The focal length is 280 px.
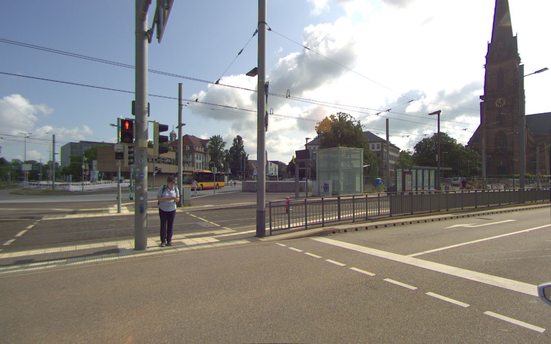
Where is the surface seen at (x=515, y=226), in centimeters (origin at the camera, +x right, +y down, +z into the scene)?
(814, 174, 965)

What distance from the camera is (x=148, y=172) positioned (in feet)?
193

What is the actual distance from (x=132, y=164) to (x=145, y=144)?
44927 millimetres

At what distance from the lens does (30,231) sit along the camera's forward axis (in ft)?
29.5

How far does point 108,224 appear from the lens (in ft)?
34.2

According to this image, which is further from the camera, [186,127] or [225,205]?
[225,205]

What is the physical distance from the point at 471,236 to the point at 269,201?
38.8 ft

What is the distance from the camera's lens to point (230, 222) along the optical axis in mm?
11183

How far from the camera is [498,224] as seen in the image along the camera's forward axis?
403 inches

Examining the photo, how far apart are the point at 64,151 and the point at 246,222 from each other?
124 feet

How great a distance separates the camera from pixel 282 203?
1861cm

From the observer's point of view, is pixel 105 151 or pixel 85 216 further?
pixel 105 151

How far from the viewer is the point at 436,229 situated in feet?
29.8

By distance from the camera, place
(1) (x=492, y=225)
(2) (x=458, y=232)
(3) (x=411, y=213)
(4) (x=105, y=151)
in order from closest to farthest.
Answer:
1. (2) (x=458, y=232)
2. (1) (x=492, y=225)
3. (3) (x=411, y=213)
4. (4) (x=105, y=151)

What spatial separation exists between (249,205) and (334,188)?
10.3m

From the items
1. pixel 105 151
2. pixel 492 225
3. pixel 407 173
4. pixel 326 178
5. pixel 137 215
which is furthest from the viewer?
pixel 105 151

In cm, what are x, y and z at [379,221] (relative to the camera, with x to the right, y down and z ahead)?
(375, 166, 1039)

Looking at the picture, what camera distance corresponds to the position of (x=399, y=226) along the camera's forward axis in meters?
9.84

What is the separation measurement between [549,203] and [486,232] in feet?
56.0

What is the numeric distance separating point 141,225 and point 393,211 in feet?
32.0

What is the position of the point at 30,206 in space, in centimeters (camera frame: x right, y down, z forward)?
(-1363, 171, 1559)

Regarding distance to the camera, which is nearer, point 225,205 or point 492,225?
point 492,225

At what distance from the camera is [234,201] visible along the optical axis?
18993 millimetres
